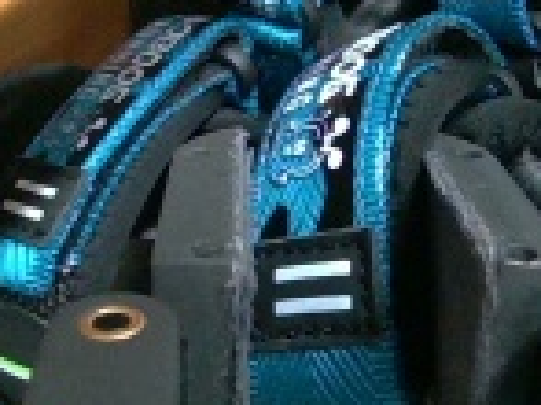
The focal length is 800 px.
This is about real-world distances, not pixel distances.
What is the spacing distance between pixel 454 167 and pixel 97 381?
0.046 metres

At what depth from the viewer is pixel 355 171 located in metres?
0.089

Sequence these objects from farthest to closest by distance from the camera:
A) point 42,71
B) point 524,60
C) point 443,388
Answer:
point 42,71 > point 524,60 > point 443,388

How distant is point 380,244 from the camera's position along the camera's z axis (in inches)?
3.39

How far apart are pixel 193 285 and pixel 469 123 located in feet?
0.158

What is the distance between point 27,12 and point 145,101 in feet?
0.524

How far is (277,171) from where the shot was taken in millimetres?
96

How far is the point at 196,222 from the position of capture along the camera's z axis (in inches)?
3.20

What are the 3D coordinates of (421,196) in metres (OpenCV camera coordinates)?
(0.017, -0.001, 0.091)

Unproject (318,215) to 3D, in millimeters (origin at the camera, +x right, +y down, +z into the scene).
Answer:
(5, 1, 90)

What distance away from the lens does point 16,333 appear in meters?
0.108

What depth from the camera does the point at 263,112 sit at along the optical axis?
0.152 m

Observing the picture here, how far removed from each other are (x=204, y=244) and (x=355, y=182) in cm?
2.1

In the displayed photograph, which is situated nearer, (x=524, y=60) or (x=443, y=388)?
(x=443, y=388)

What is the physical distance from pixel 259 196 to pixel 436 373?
2.8 cm

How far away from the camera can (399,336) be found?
0.286ft

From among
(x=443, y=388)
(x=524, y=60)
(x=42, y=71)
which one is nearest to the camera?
(x=443, y=388)

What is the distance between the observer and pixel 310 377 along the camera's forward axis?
0.088m

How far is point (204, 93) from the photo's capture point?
0.430ft

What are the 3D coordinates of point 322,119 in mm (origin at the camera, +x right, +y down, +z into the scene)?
(6, -10, 94)

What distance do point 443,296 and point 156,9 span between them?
0.122 metres
